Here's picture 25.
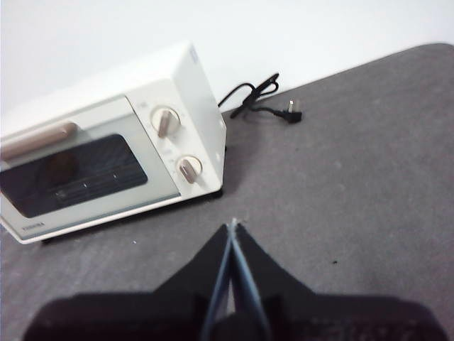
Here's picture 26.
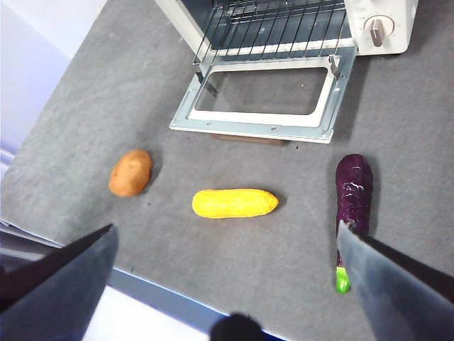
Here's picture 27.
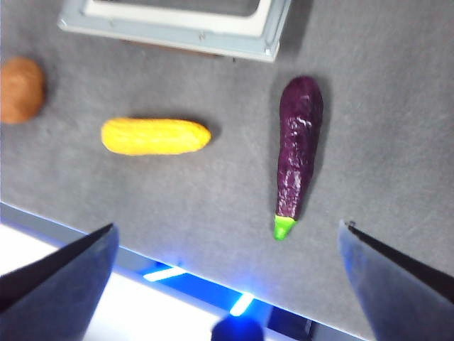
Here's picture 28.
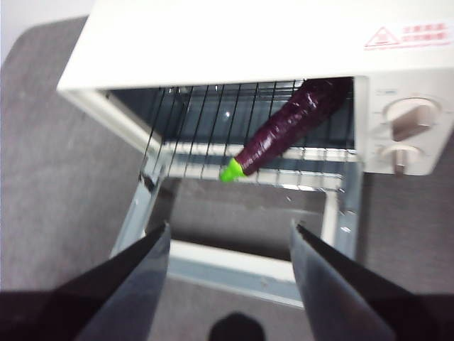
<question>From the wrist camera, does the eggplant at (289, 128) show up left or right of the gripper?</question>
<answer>Right</answer>
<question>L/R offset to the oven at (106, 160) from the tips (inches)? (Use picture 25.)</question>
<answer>6.9 inches to the left</answer>
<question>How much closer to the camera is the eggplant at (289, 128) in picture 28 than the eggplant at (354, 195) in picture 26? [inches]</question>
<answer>2.2 inches</answer>
